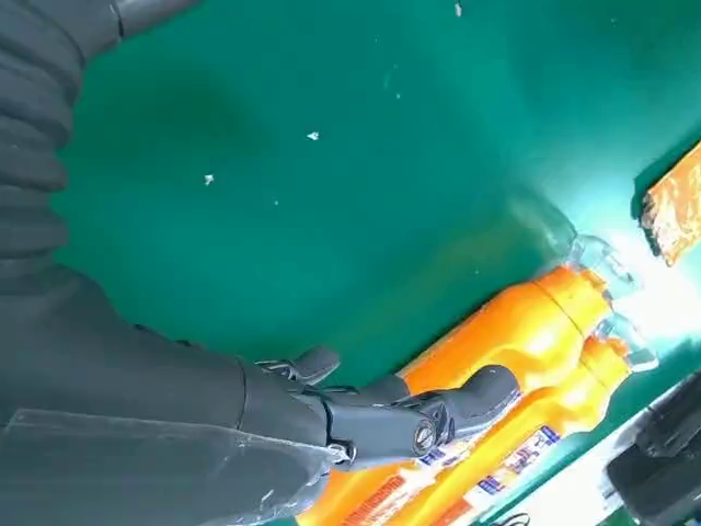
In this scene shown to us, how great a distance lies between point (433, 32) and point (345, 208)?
97 millimetres

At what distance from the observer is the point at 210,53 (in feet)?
0.622

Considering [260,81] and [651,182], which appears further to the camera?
[651,182]

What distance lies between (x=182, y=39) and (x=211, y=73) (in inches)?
0.62

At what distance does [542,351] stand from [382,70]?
8.02 inches

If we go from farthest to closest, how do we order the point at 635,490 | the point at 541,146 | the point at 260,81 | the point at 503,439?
the point at 635,490 → the point at 503,439 → the point at 541,146 → the point at 260,81

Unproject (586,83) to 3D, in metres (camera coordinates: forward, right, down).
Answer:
(0.264, 0.137, -0.105)

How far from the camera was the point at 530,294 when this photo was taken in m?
0.313

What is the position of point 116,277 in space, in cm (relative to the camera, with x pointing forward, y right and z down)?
(23.4, -11.0, 0.7)

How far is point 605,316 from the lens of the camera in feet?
1.049

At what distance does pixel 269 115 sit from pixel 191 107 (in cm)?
3.2

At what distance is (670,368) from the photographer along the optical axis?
1.995 ft

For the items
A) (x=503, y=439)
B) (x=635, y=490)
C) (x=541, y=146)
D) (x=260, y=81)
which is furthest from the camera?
(x=635, y=490)

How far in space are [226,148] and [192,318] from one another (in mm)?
100

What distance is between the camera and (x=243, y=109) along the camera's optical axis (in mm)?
207

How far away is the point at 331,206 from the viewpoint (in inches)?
9.97

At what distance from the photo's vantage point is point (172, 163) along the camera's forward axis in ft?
0.692

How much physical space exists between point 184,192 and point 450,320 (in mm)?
216

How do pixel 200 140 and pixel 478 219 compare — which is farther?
pixel 478 219

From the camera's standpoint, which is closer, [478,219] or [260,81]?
[260,81]

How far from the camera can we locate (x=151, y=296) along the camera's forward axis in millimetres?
247

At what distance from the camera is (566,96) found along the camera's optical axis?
26.5 cm

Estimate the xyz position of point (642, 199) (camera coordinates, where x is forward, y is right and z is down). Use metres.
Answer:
(0.351, 0.229, -0.050)
